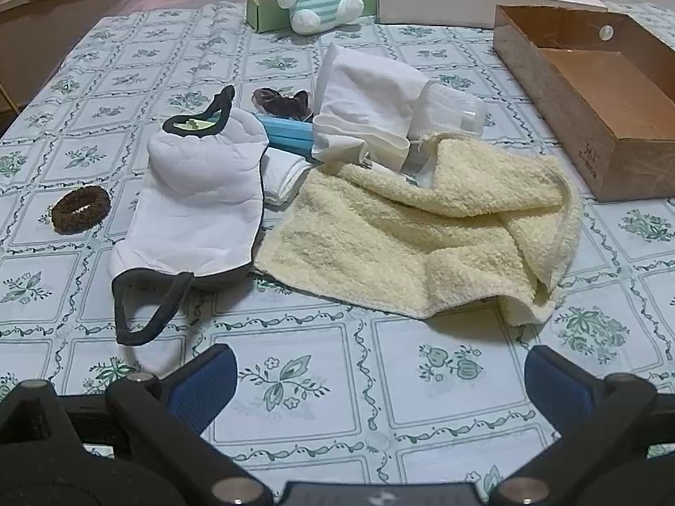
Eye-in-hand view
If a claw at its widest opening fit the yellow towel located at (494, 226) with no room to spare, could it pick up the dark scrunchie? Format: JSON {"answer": "yes"}
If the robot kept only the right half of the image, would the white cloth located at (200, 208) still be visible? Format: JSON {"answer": "no"}
